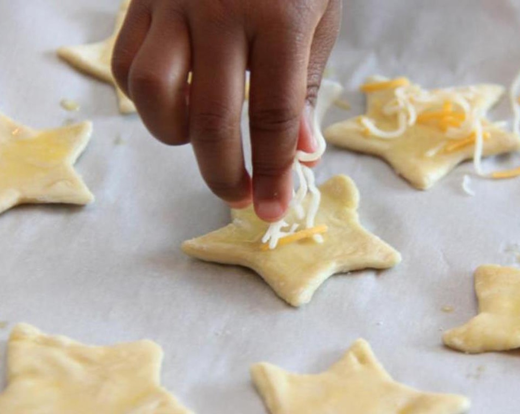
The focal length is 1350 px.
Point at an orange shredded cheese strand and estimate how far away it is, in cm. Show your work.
Location: (298, 236)
Edges: (260, 248), (328, 227)
Size in pixels = √((328 − 260)² + (248 − 227)²) = 71 px
Real size ≈ 2.4 cm
Distance = focal length × real size / size in pixels = 1350 × 2.4 / 71 = 45.6 cm
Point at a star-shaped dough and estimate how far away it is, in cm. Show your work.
Location: (301, 255)
Edges: (187, 253), (391, 247)
Size in pixels = √((391 − 187)² + (253 − 247)²) = 204 px
Real size ≈ 6.8 cm
Distance = focal length × real size / size in pixels = 1350 × 6.8 / 204 = 45.0 cm
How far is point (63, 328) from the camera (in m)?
0.420
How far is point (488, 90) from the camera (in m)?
0.532
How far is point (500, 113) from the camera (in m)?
0.529
